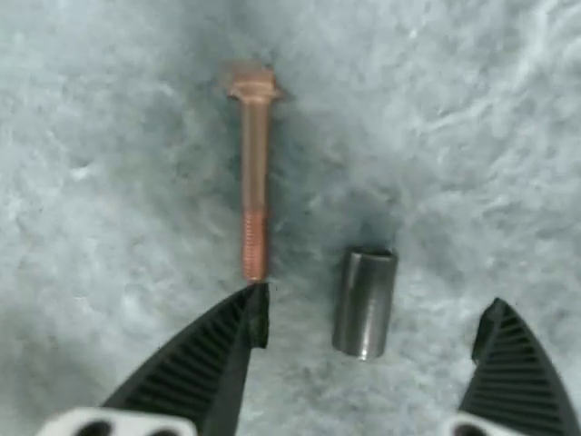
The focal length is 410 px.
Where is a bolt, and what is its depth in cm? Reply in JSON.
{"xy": [252, 182], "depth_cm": 13.7}
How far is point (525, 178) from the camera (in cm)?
12.5
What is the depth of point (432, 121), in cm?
12.9
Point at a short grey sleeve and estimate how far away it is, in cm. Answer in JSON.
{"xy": [365, 302], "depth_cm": 12.7}
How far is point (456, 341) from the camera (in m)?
0.134
